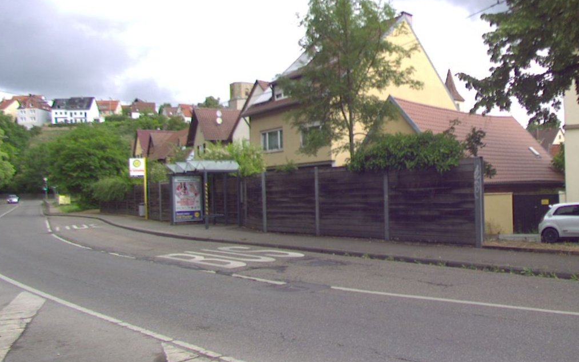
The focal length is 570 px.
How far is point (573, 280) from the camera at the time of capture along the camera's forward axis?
28.6 ft

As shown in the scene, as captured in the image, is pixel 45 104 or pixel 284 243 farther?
pixel 45 104

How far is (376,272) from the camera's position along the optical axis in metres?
10.8

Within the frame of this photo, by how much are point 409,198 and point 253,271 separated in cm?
476

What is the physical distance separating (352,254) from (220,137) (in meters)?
46.3

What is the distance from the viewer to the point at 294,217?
18674 mm

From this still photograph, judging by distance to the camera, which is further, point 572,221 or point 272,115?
point 272,115

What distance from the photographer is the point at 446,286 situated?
8.99 meters

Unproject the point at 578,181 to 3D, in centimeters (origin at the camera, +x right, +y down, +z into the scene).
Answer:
(1241, -2, 2302)

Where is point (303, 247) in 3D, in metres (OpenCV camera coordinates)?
(0.40, 1.68, 14.92)

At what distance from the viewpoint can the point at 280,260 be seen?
13.5 meters

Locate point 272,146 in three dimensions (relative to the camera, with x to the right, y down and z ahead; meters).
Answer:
(-0.99, -2.23, 38.91)

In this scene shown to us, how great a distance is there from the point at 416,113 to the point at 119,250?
55.1 ft

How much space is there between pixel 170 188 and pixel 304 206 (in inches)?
543

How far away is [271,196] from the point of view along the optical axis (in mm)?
19826

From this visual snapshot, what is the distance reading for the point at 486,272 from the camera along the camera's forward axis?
10.0 m

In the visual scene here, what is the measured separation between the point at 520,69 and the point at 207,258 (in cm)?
948

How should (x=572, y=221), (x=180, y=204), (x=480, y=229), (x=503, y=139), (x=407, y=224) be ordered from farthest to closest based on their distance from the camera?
(x=503, y=139)
(x=180, y=204)
(x=572, y=221)
(x=407, y=224)
(x=480, y=229)

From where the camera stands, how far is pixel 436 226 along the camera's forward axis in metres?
13.7

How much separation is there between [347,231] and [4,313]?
384 inches

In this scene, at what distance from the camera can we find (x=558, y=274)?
9042 millimetres

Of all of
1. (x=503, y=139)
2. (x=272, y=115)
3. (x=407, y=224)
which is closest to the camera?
(x=407, y=224)

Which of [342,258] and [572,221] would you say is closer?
[342,258]
